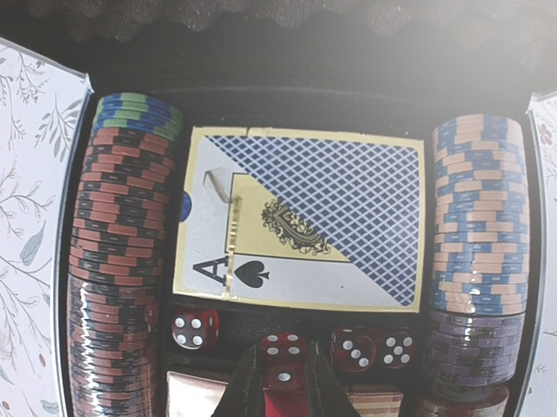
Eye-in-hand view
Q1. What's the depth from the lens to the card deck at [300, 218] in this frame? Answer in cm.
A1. The card deck at [300, 218] sits about 10.1 cm away.

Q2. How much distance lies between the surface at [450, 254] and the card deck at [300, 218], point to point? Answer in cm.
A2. roughly 5.4 cm

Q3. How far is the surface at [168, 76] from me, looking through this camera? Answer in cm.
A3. Depth: 10.0 cm.

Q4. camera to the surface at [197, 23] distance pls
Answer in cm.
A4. Somewhere near 9.2 cm.

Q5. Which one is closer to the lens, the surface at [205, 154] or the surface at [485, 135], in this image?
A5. Looks like the surface at [485, 135].

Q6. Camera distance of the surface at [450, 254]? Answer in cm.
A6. The camera is 9.0 cm from the surface at [450, 254].

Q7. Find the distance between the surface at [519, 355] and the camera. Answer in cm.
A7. Approximately 8.1 cm.

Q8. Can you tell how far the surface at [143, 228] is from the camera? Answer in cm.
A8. 9.7 cm, roughly.

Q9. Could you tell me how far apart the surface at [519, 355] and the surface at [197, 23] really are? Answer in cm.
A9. Around 17.9 cm, point to point.

